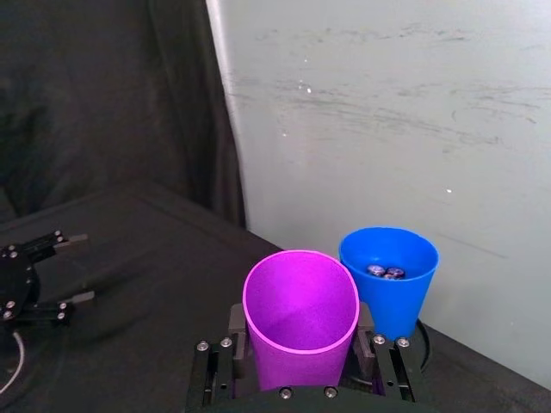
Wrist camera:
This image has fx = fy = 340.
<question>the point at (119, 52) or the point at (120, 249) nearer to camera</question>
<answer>the point at (120, 249)</answer>
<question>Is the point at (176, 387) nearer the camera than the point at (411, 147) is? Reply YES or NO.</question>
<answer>YES</answer>
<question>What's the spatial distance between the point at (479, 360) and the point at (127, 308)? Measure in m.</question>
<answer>0.412 m</answer>
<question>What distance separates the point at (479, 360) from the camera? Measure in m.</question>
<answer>0.340 m</answer>
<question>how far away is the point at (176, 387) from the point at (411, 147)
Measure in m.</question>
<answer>0.514 m</answer>
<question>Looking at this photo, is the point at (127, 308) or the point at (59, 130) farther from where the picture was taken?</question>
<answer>the point at (59, 130)</answer>
